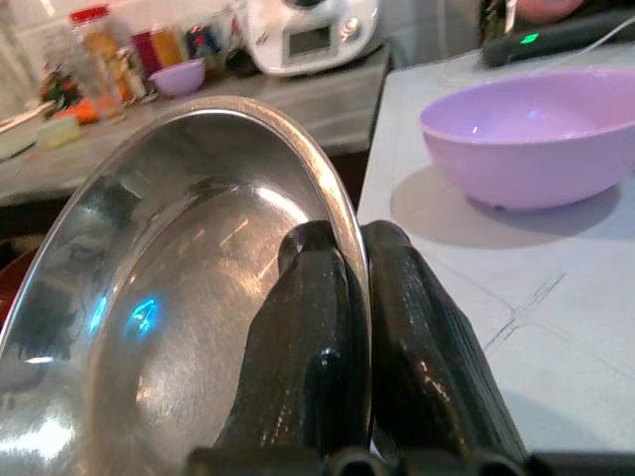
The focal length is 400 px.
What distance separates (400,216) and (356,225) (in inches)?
8.95

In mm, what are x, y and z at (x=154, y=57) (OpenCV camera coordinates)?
(-415, -450, 1027)

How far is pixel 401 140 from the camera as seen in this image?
0.439m

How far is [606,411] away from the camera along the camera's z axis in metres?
0.142

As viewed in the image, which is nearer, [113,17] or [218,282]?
[218,282]

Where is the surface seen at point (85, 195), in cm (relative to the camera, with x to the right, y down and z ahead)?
(-9.2, -1.5, 16.0)

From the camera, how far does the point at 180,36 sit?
3.400ft

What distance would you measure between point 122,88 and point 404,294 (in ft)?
3.600

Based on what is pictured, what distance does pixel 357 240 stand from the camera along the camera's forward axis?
0.079 m

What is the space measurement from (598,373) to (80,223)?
212 millimetres

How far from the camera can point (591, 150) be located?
0.197 meters

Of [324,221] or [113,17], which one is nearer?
[324,221]

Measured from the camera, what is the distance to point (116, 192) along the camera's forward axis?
0.530 ft

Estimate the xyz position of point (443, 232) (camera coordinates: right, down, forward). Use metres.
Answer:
(0.084, 0.000, 0.268)

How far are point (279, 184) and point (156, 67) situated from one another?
3.523ft

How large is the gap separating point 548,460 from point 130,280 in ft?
0.535

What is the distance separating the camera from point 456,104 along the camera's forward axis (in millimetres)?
302

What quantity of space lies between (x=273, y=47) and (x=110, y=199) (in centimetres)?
76.1

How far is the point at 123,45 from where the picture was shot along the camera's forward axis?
1092mm

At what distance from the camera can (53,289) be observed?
6.40 inches

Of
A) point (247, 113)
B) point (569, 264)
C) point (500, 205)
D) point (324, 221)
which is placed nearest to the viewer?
point (324, 221)

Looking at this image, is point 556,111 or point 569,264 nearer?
point 569,264

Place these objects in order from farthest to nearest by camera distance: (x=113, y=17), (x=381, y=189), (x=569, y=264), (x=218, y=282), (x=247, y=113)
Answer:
(x=113, y=17)
(x=381, y=189)
(x=569, y=264)
(x=218, y=282)
(x=247, y=113)
